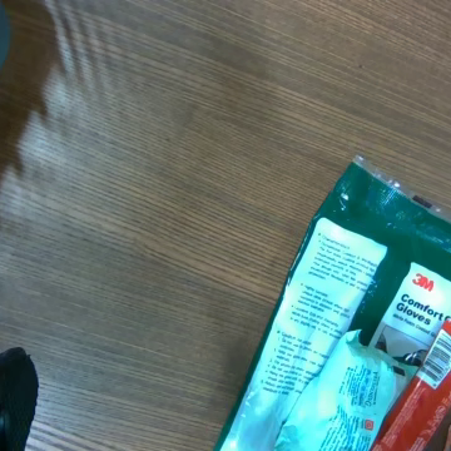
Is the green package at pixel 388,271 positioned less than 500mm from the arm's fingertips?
Yes
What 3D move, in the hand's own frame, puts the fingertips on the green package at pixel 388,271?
Right 82mm, down 74mm, forward 160mm
